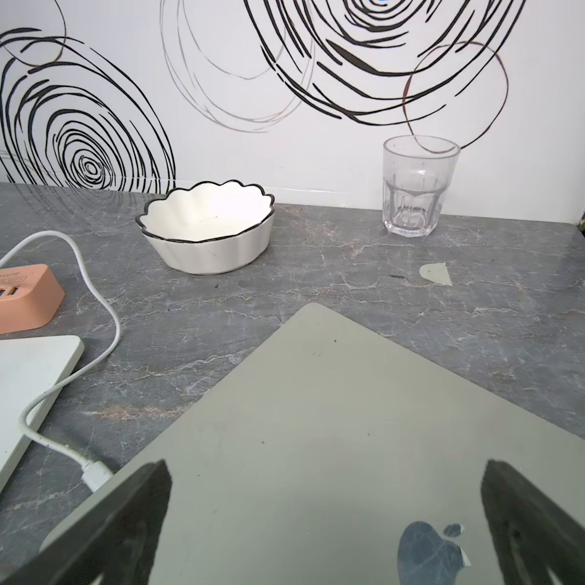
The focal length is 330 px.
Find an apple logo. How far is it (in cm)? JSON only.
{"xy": [432, 559], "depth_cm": 14.9}
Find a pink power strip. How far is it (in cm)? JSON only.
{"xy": [9, 301], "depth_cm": 26.0}
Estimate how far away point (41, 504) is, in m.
0.177
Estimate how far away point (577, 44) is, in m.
0.362
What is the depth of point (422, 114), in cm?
42.3
